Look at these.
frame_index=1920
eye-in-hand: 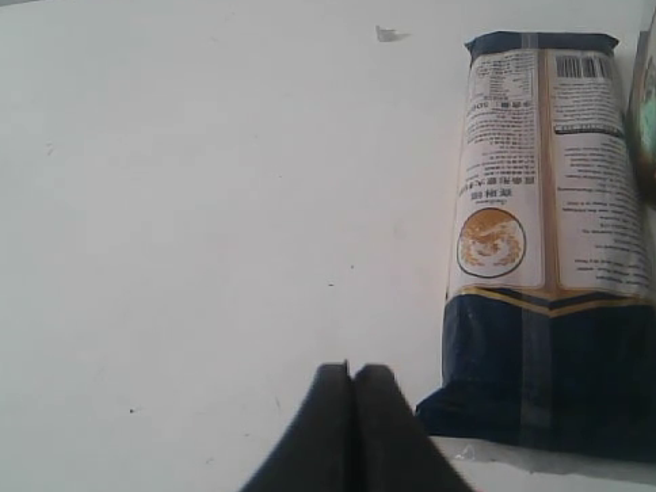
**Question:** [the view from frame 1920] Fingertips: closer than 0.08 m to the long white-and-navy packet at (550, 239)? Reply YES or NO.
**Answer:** NO.

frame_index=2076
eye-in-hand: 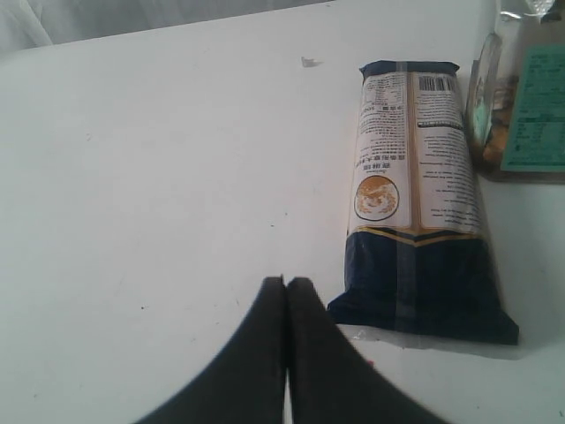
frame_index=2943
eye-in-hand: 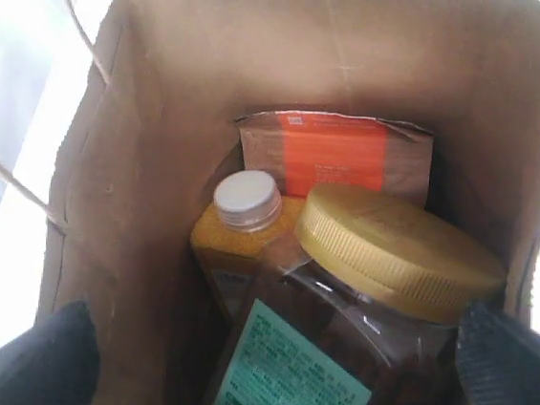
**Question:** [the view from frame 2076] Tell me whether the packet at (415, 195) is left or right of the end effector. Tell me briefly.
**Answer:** That's right.

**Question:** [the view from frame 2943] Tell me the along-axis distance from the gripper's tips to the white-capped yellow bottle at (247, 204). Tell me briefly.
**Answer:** 0.180 m.

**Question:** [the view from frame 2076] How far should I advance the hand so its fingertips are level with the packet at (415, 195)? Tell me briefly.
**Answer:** Approx. 0.163 m.

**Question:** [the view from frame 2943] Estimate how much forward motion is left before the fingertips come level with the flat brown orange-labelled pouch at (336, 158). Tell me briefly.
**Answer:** About 0.203 m.

